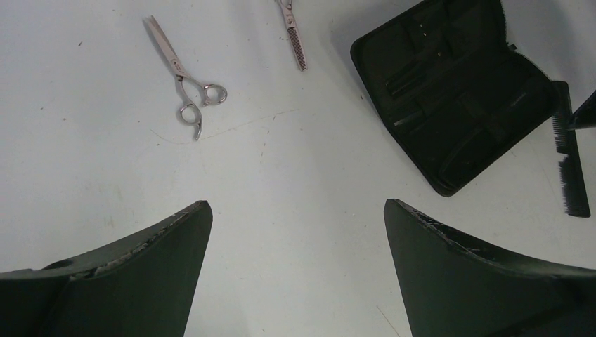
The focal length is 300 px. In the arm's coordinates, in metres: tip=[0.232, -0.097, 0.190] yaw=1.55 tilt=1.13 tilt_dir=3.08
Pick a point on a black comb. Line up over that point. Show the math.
Black comb: pixel (566, 140)
Going straight down, the gripper lands at: (283, 230)
Offset right in the picture ≈ 0.365 m
Offset up in the picture ≈ 0.115 m
Picture right, in the arm's axes = (cos(yaw), sin(yaw)) = (cos(1.55), sin(1.55)) = (0.021, 1.000)
Picture up, in the arm's axes = (-sin(yaw), cos(yaw)) = (-1.000, 0.021)
Move = offset right × picture right + offset up × picture up = 0.365 × (0.021, 1.000) + 0.115 × (-1.000, 0.021) = (-0.107, 0.367) m
Goal = tip + move = (0.232, -0.097) + (-0.107, 0.367) = (0.125, 0.270) m
Distance to move = √((-0.107)² + 0.367²) = 0.382 m
Lined up before moving (within 0.02 m)? 0.382 ≥ 0.02, so no
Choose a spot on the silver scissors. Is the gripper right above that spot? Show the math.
Silver scissors: pixel (178, 70)
Going straight down, the gripper lands at: (283, 230)
Offset right in the picture ≈ -0.125 m
Offset up in the picture ≈ 0.182 m
Picture right, in the arm's axes = (cos(yaw), sin(yaw)) = (cos(1.55), sin(1.55)) = (0.021, 1.000)
Picture up, in the arm's axes = (-sin(yaw), cos(yaw)) = (-1.000, 0.021)
Move = offset right × picture right + offset up × picture up = -0.125 × (0.021, 1.000) + 0.182 × (-1.000, 0.021) = (-0.185, -0.121) m
Goal = tip + move = (0.232, -0.097) + (-0.185, -0.121) = (0.047, -0.218) m
Distance to move = √((-0.185)² + (-0.121)²) = 0.221 m
Lined up (within 0.02 m)? 0.221 ≥ 0.02, so no
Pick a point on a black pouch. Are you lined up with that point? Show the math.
Black pouch: pixel (462, 95)
Going straight down, the gripper lands at: (283, 230)
Offset right in the picture ≈ 0.224 m
Offset up in the picture ≈ 0.167 m
Picture right, in the arm's axes = (cos(yaw), sin(yaw)) = (cos(1.55), sin(1.55)) = (0.021, 1.000)
Picture up, in the arm's axes = (-sin(yaw), cos(yaw)) = (-1.000, 0.021)
Move = offset right × picture right + offset up × picture up = 0.224 × (0.021, 1.000) + 0.167 × (-1.000, 0.021) = (-0.162, 0.228) m
Goal = tip + move = (0.232, -0.097) + (-0.162, 0.228) = (0.070, 0.131) m
Distance to move = √((-0.162)² + 0.228²) = 0.280 m
Lined up (within 0.02 m)? 0.280 ≥ 0.02, so no
